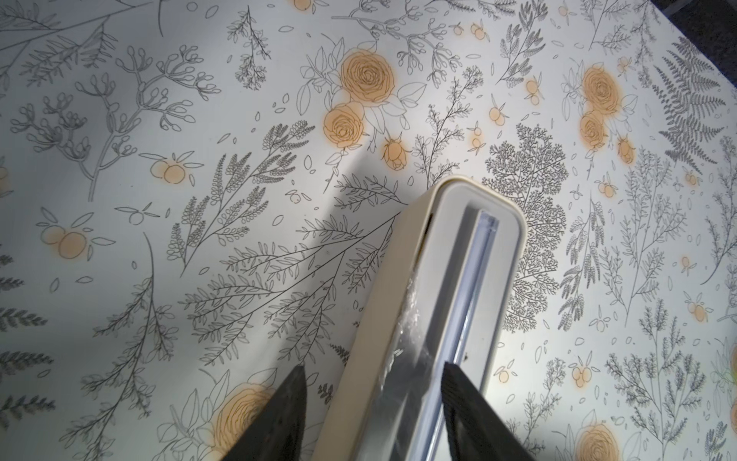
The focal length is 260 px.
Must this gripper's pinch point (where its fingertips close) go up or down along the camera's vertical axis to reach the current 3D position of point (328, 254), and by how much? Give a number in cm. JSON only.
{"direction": "up", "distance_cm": 3.6}

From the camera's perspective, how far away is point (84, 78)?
0.145 metres

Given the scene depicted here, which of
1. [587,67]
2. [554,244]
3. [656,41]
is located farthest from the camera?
[656,41]

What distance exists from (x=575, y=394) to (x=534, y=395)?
0.119 feet

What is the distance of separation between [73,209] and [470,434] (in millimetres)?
205

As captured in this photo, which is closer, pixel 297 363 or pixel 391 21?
pixel 297 363

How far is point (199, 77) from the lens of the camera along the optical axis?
0.159m

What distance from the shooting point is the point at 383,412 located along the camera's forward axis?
102 mm

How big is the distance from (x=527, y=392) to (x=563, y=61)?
0.261 meters

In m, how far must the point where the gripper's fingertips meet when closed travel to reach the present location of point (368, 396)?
0.018

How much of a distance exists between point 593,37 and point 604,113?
0.073 m

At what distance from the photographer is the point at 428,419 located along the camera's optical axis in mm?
105

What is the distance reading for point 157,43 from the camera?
156 millimetres

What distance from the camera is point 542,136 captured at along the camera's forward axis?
0.215m

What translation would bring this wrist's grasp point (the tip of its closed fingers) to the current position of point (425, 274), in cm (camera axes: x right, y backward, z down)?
(2.3, -1.8, -3.2)

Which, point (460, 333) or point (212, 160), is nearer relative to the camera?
point (460, 333)

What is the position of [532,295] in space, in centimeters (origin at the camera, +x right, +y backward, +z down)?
(11.9, -19.3, 4.6)

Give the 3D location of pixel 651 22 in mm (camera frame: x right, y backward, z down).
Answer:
(292, -270, -203)

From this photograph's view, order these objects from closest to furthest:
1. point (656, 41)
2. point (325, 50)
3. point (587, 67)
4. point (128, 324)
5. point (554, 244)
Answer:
point (128, 324) < point (325, 50) < point (554, 244) < point (587, 67) < point (656, 41)

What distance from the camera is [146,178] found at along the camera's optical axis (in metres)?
0.145

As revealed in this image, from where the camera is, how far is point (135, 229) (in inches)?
5.55

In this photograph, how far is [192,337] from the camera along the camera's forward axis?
14.0 centimetres

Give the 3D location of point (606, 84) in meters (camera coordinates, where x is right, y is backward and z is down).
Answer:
(0.218, -0.241, -0.126)

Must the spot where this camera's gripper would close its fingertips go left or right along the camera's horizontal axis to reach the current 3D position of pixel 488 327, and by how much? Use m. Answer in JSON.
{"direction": "right", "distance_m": 0.052}

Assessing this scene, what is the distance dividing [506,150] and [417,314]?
6.26 inches

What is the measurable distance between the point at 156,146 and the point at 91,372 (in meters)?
0.114

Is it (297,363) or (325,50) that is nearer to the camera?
(297,363)
